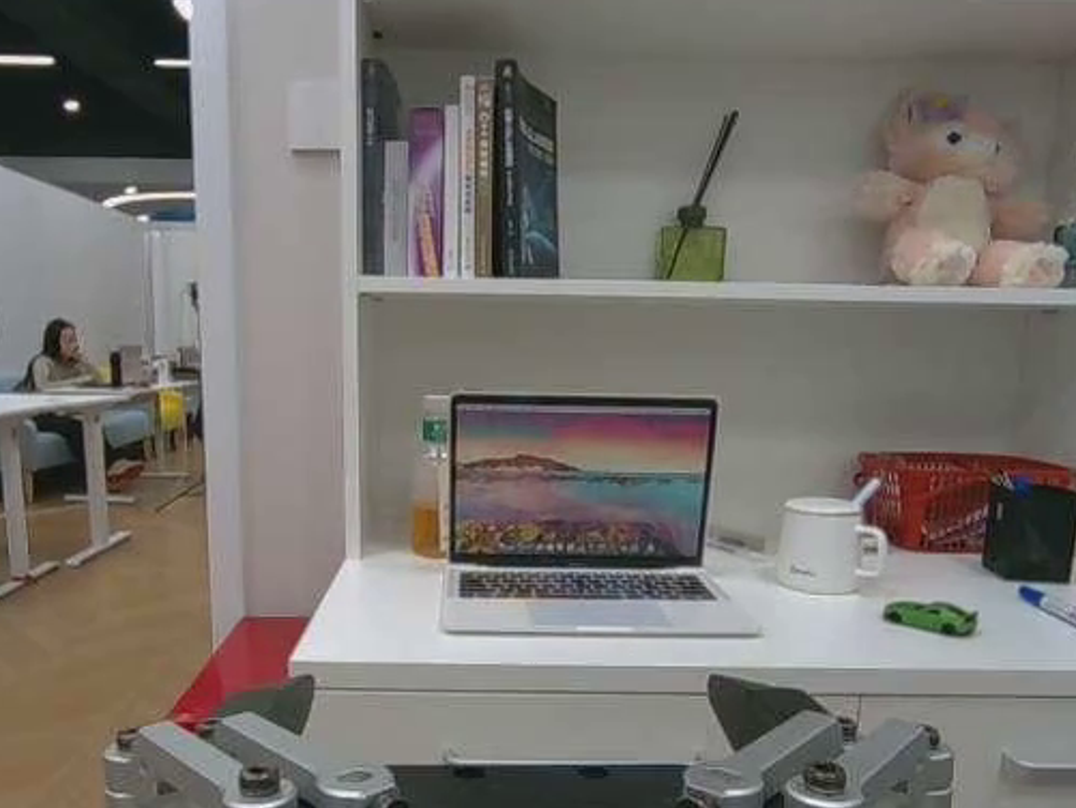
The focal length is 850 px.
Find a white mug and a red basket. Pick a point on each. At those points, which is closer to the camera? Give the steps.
White mug: pixel (832, 551), depth ≈ 92.0 cm
Red basket: pixel (931, 497), depth ≈ 110.1 cm
Comparison: 92.0 < 110.1
Closer: white mug
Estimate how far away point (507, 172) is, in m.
1.011
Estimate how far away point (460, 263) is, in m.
1.035
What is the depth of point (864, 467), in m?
1.208
